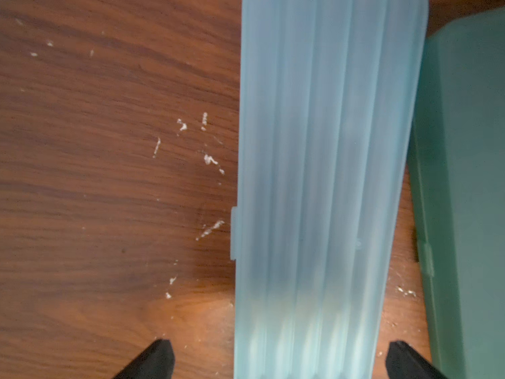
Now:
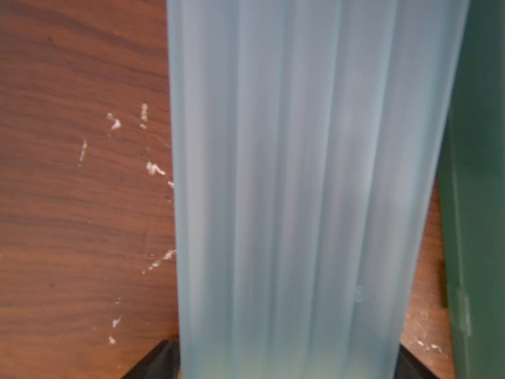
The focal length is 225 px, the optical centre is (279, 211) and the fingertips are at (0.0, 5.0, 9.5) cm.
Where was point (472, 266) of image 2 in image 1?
[431, 225]
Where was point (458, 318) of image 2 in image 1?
[425, 265]
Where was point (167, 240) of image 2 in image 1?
[217, 213]
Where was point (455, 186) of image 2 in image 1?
[419, 170]
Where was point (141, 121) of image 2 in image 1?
[202, 125]
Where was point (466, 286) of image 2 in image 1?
[429, 239]
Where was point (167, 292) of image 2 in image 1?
[214, 254]
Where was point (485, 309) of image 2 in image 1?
[440, 253]
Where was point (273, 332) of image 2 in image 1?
[299, 273]
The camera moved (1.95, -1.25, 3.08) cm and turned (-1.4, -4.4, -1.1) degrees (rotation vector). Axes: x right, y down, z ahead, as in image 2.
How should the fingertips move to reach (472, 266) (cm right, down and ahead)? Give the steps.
Same point in image 1: (431, 225)
Lens distortion: small
Without the rotation = (431, 225) rotated by (1.4, 4.4, 1.1) degrees = (457, 223)
Disparity in y = 223 − 266 = -43 px
Pixels from centre = 223 − 211 = 12 px
Depth = (focal length × move down − pixels from centre × move ahead) ÷ disparity = (225 × (-1.25) − 12 × 3.08) ÷ (-43) = (-281.25 − 36.96) ÷ (-43) = -318.21 ÷ (-43) = 7.4 cm
Right of the camera = (x − centre x) × depth ÷ focal length = (472 − 279) × 7.4 ÷ 225 = 6.3 cm
Down from the camera = (y − centre y) × depth ÷ focal length = (266 − 211) × 7.4 ÷ 225 = 1.8 cm
From the fingertips = (right, down, depth) − fingertips = (6.3, 1.8, 7.4) − (0.0, 5.0, 9.5) = (6.3, -3.2, -2.1) cm
Is that point where the fingertips would close? no
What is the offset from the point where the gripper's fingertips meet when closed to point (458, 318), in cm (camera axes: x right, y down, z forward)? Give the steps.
Same point in image 1: (425, 265)
Lens distortion: small
Without the rotation = (425, 265) rotated by (1.4, 4.4, 1.1) degrees = (449, 265)
Disparity in y = 265 − 318 = -53 px
Pixels from centre = 265 − 211 = 54 px
Depth = (focal length × move down − pixels from centre × move ahead) ÷ disparity = (225 × (-1.25) − 54 × 3.08) ÷ (-53) = (-281.25 − 166.32) ÷ (-53) = -447.57 ÷ (-53) = 8.4 cm
Right of the camera ≈ 6.7 cm
Down from the camera ≈ 3.7 cm
From the fingertips = (right, down, depth) − fingertips = (6.7, 3.7, 8.4) − (0.0, 5.0, 9.5) = (6.7, -1.3, -1.1) cm
Is that point where the fingertips would close? no
